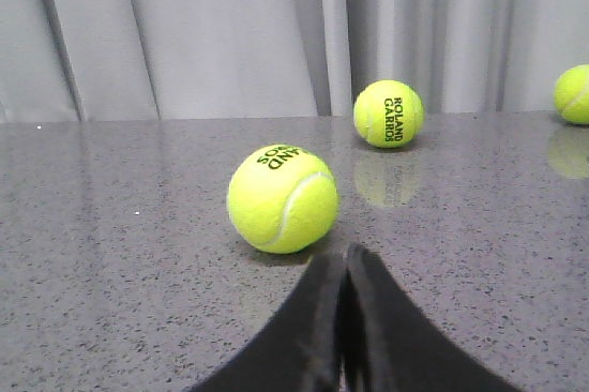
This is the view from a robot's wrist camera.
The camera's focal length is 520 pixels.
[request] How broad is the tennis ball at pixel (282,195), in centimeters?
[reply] 6.8
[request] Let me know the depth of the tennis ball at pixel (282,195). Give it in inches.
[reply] 11.9
